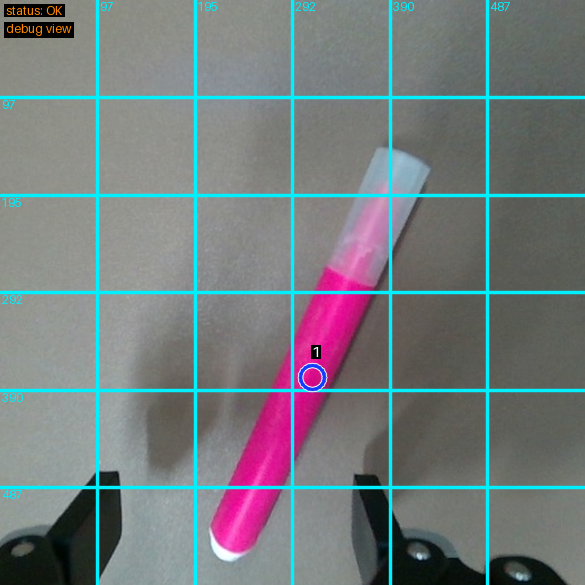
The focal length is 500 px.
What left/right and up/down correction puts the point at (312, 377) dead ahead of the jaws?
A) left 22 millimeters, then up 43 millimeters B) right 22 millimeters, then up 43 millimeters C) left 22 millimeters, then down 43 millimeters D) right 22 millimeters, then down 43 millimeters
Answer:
B) right 22 millimeters, then up 43 millimeters
